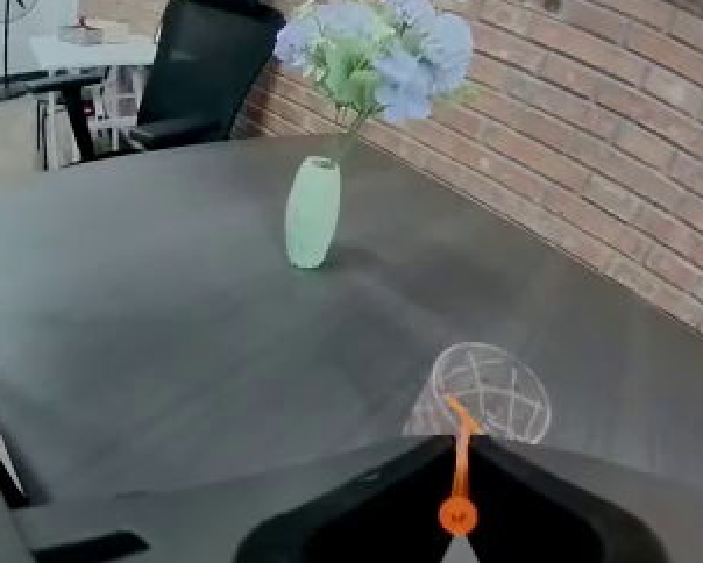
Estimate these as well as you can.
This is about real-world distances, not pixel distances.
Straight-line distance, the spot at pixel x=632, y=98 to the spot at pixel x=459, y=519: seventy centimetres.
The camera sees the spot at pixel x=403, y=305 at a depth of forty-one centimetres.
The spot at pixel x=403, y=305 and the spot at pixel x=301, y=426 sit about nineteen centimetres from each other.
The range from the camera to the spot at pixel x=592, y=310 is forty-eight centimetres.
The spot at pixel x=632, y=98 appears at a camera distance of forty-four centimetres.
The Euclidean distance from the spot at pixel x=592, y=310 to the spot at pixel x=638, y=452 measures twenty-seven centimetres.
Seen from the camera, the spot at pixel x=478, y=333 lies at a depth of forty centimetres.
As far as I can tell, the spot at pixel x=638, y=452 is twenty-seven centimetres from the camera.
